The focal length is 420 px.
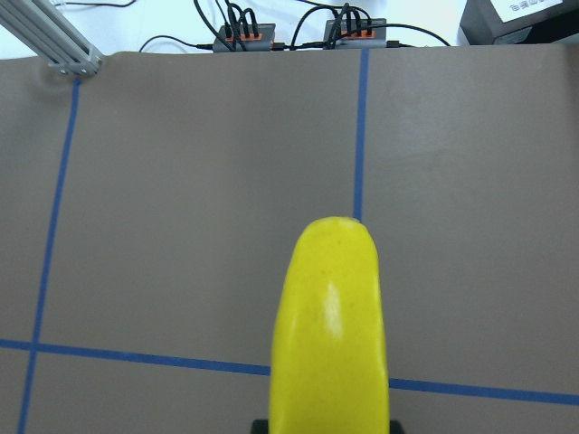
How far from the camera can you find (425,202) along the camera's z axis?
47.6cm

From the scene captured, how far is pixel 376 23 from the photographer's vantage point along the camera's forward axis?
2.005 ft

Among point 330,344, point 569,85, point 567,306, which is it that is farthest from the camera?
point 569,85

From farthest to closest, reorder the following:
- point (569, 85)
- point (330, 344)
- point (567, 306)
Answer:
point (569, 85) → point (567, 306) → point (330, 344)

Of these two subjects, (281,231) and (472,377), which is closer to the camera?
(472,377)

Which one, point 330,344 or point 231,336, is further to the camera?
point 231,336

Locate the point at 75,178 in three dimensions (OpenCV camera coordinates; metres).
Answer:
(-0.288, -0.050, 0.561)

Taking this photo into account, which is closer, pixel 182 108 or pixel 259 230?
pixel 259 230

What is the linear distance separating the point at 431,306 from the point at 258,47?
453mm

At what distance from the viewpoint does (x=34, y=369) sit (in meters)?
0.511

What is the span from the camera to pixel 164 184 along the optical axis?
537 millimetres

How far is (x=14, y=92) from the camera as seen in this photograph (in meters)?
0.611

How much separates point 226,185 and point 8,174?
1.051ft

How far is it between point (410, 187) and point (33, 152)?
1.673 feet

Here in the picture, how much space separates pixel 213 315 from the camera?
48.8cm

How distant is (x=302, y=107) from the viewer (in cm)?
52.8

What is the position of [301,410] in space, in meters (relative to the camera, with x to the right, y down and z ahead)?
(0.004, 0.057, 0.123)

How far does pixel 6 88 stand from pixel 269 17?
16.26 inches

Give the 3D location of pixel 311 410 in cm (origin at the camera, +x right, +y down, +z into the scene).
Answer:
(0.6, 5.7, 12.1)

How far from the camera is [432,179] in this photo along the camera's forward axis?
48.0cm

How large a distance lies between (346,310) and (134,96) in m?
0.537

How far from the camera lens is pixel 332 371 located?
0.122 meters

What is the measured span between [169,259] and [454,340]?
0.339m
